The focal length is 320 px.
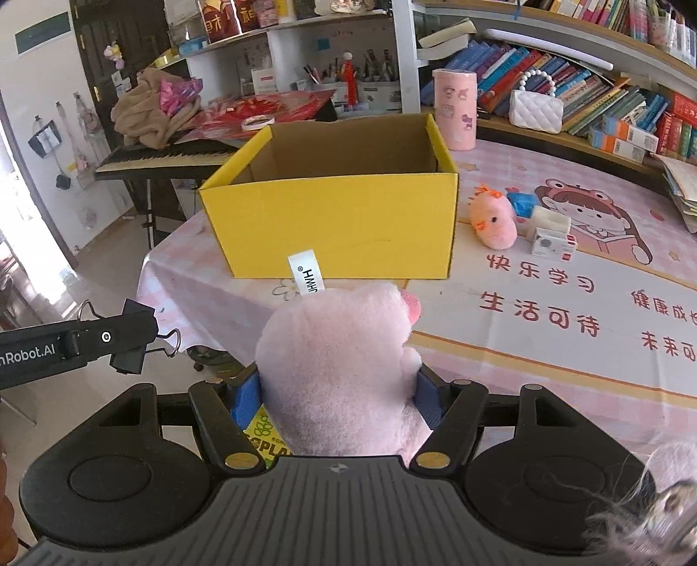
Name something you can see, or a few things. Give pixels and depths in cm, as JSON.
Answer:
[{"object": "pink cylinder", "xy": [455, 109], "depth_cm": 51.4}, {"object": "small orange-pink plush chick", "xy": [494, 220], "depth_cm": 32.7}, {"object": "pink plush toy", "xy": [340, 361], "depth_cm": 11.0}]

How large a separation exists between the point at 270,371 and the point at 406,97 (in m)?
0.73

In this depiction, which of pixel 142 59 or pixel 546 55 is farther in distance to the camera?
pixel 142 59

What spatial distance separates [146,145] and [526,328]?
1.15 meters

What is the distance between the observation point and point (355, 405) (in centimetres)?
10.7

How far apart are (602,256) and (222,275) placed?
1.592 feet

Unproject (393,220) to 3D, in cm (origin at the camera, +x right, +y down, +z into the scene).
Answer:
(5.1, -6.1, 28.0)

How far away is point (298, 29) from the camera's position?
783 mm

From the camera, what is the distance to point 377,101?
81.2cm

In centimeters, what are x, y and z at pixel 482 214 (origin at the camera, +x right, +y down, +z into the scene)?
(16.7, -8.5, 33.9)

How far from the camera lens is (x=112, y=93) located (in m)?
1.51

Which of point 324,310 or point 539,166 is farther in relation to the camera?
point 539,166

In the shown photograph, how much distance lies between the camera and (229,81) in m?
1.06

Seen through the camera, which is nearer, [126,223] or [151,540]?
[151,540]

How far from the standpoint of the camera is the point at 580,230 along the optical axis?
359 millimetres

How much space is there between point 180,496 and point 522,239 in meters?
0.42

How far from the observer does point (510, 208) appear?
340 millimetres

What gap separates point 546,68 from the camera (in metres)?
0.49
